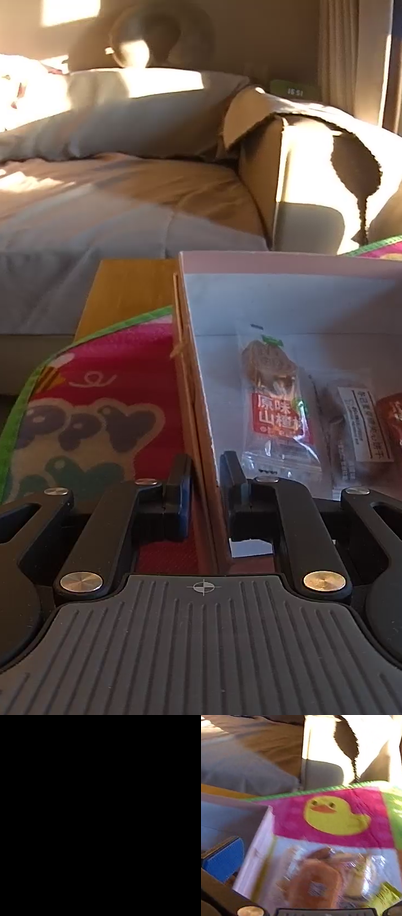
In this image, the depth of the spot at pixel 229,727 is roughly 1067 millimeters.
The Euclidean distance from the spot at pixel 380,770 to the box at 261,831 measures 458 millimeters.
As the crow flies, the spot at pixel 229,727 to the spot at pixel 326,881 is 991 millimeters.
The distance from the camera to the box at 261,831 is 323 millimeters.
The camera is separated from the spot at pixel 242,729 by 1051 millimeters.
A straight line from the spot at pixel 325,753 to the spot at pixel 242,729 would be 518 millimeters long.
